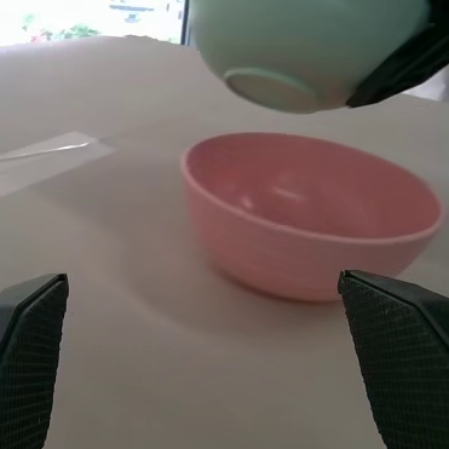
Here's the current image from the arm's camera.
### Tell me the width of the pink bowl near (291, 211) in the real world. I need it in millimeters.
I'd say 110 millimeters.

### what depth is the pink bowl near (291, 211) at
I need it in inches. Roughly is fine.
It's 12 inches away.

